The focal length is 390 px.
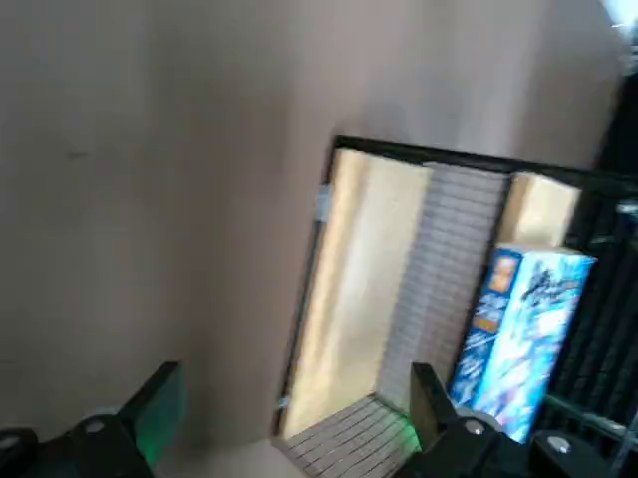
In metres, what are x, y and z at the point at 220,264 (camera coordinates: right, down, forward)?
(-0.073, 0.015, 0.284)

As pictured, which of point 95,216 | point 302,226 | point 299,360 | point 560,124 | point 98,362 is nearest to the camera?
point 95,216

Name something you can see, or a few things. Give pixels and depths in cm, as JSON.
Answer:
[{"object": "shelf", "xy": [359, 298], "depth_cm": 41.4}]

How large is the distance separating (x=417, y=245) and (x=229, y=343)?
0.252m

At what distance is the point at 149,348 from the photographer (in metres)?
0.259

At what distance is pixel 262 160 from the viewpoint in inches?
11.22

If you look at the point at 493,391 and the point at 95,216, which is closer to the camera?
the point at 95,216

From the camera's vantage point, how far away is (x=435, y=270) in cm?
41.6

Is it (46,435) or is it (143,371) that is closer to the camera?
(46,435)

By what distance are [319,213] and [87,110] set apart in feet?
0.633

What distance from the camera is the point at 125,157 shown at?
0.215 metres

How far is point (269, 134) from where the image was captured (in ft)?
0.928

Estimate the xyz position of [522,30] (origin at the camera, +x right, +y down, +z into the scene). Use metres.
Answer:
(0.300, -0.319, 0.569)

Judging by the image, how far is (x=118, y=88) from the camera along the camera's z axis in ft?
0.662

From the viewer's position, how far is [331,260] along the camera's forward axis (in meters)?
0.360

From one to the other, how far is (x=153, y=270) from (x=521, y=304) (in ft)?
0.802

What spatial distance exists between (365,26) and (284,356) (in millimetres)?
303

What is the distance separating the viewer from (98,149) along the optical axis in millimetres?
203
